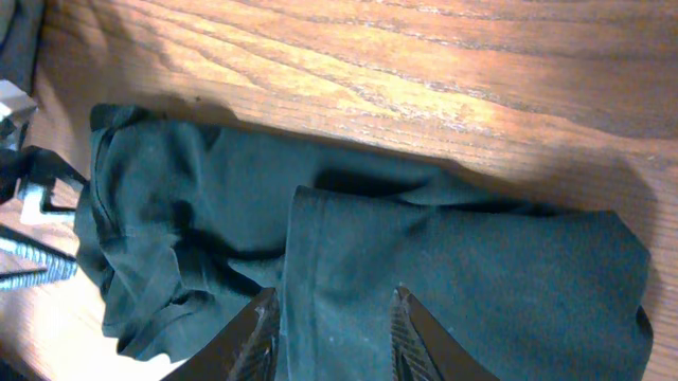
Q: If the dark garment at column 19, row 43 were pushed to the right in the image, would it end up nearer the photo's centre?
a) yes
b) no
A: a) yes
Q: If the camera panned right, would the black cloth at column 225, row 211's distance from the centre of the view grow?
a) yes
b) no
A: a) yes
